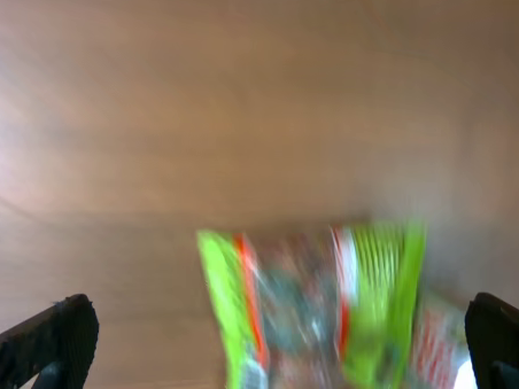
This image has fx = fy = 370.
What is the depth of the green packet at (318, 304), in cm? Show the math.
Physical size ≈ 16.2 cm
Edge pixels: (213, 306), (414, 304)
Size in pixels = sqrt((414 - 213)^2 + (306 - 304)^2) = 201 px
Distance = focal length * physical size / size in pixels = 370 * 16.2 / 201 = 29.8 cm
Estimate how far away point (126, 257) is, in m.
0.275
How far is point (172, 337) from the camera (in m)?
0.284
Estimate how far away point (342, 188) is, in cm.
32.1
